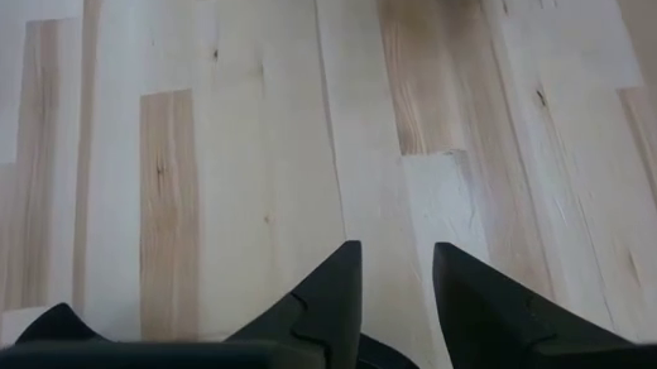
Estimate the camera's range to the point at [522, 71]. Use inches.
11.1 inches, roughly.

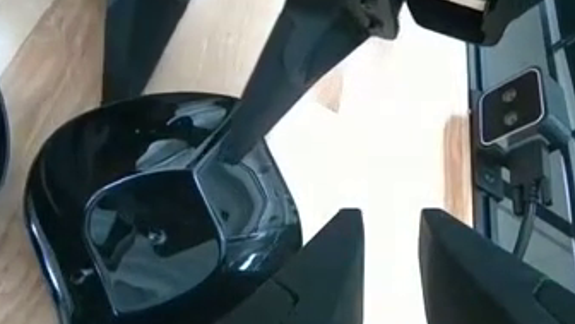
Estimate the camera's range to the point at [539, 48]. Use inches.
101.9 inches, roughly.

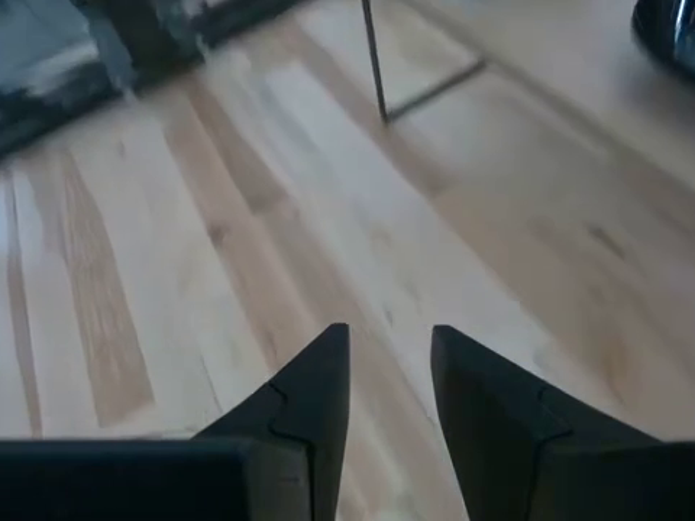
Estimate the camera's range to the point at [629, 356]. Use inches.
11.7 inches, roughly.

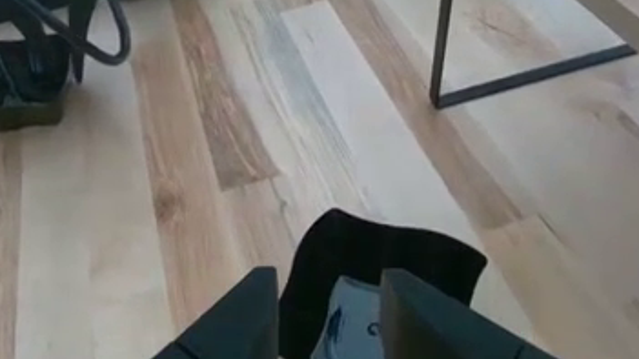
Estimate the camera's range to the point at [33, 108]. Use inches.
16.4 inches, roughly.

